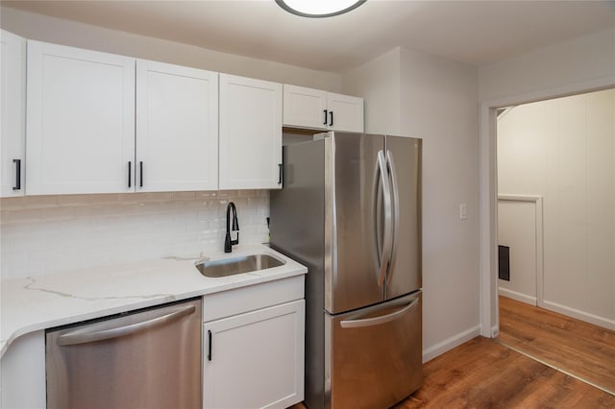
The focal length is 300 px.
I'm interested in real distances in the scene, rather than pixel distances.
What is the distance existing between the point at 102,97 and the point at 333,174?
1.26m

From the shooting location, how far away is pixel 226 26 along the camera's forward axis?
1.85m

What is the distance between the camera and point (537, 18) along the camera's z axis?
1.81 meters

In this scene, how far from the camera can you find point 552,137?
10.3 ft

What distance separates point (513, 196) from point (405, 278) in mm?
2512

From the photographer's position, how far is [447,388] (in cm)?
205

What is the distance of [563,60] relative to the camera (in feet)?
7.06

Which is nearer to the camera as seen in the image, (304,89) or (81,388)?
(81,388)

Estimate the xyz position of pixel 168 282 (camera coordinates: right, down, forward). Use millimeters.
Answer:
(-733, 414, 1559)

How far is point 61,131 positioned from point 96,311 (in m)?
0.89

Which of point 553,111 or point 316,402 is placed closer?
point 316,402

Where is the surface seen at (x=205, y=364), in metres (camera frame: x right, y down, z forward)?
(-0.53, 0.83, 1.53)

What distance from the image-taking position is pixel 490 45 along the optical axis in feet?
7.18

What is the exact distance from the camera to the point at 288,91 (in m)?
2.08

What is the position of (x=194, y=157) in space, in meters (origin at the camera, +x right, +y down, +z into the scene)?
(-0.68, -0.28, 1.78)

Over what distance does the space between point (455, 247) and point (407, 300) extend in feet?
3.08

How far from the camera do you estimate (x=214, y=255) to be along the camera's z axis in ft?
6.79

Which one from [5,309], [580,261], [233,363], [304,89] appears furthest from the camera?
[580,261]

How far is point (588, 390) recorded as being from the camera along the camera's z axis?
200cm

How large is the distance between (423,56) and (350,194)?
4.67ft

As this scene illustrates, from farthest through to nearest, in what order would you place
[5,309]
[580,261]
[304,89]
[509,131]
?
[509,131] → [580,261] → [304,89] → [5,309]

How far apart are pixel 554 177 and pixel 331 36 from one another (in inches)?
112

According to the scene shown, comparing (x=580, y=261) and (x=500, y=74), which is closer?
(x=500, y=74)
